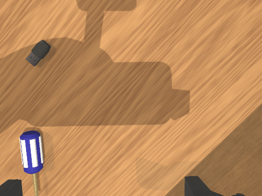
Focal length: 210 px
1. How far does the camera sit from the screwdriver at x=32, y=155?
~24.1cm
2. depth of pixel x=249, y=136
~120.7cm
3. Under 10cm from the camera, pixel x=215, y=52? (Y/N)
N
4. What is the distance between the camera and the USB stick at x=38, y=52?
~23.2cm
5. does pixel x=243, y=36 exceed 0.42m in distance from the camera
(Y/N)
N
